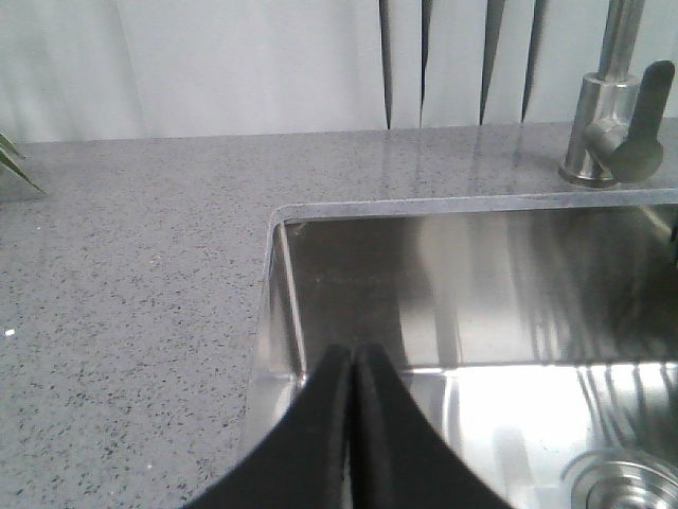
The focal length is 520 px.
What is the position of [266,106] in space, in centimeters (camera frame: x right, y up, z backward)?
(-6.9, 14.7, -61.2)

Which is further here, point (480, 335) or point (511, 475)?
point (480, 335)

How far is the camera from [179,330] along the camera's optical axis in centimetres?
32.7

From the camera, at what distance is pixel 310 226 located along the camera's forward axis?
453 millimetres

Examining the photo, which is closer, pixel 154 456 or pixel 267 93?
pixel 154 456

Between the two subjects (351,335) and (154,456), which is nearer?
(154,456)

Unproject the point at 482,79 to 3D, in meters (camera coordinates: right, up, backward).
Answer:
(0.180, 0.176, -0.602)

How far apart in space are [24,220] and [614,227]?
51.7 centimetres

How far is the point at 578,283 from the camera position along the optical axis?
1.672ft

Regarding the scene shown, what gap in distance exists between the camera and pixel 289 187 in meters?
0.49

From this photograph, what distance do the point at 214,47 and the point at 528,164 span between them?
0.35 m

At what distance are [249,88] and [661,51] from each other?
459mm

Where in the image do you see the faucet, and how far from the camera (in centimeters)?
(610, 137), 42.7 centimeters

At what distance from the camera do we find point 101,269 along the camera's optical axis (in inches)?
15.19

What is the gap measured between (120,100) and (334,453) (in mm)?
588

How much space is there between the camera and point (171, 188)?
1.621 feet

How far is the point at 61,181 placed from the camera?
51.3 cm

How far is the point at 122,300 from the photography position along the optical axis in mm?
354
